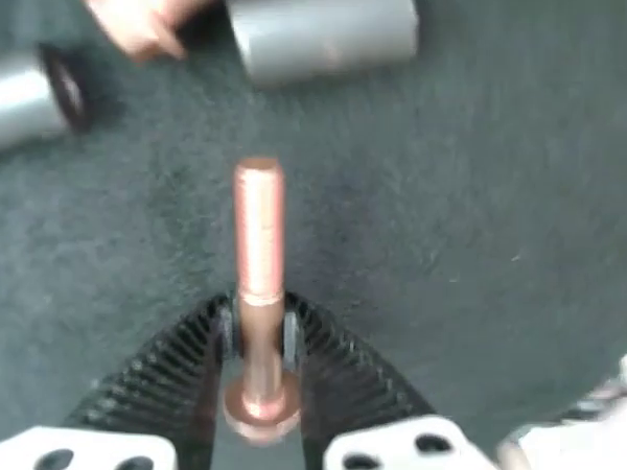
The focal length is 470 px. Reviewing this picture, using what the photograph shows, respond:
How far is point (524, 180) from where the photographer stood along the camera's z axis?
131mm

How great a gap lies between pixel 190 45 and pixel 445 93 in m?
0.06

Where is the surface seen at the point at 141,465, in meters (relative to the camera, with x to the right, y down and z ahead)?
(-0.026, 0.034, 0.071)

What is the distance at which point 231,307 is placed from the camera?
119 millimetres

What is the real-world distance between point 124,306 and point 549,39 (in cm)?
12.5

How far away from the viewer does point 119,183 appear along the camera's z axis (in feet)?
0.36

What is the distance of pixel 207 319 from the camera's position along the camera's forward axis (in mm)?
110

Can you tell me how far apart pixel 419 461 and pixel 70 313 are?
96 millimetres

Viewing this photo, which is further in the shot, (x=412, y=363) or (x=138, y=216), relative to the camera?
(x=412, y=363)

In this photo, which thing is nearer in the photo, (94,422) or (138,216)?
(94,422)

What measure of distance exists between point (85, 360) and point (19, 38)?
3.38 inches

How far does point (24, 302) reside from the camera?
0.394ft

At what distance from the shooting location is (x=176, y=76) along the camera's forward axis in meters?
0.10

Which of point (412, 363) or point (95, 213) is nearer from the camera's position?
point (95, 213)

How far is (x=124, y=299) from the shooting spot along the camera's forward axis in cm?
12.5

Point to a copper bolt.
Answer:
(258, 233)

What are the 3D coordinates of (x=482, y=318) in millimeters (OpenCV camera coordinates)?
(55, 27, 157)

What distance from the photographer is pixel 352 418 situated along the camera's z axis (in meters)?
0.08
